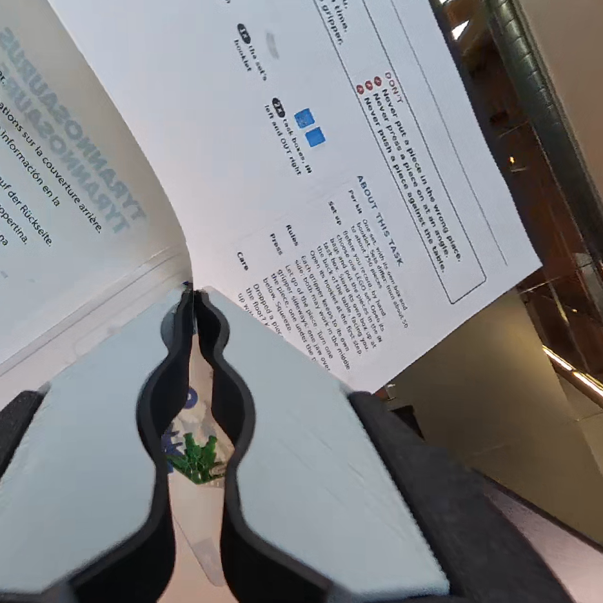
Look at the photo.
The estimated depth of pixel (106, 430) from the camera is 3.2 inches.
Looking at pixel (458, 278) and pixel (2, 435), the one further back is pixel (458, 278).
The estimated depth of pixel (217, 452) from the camera is 6.8 inches.
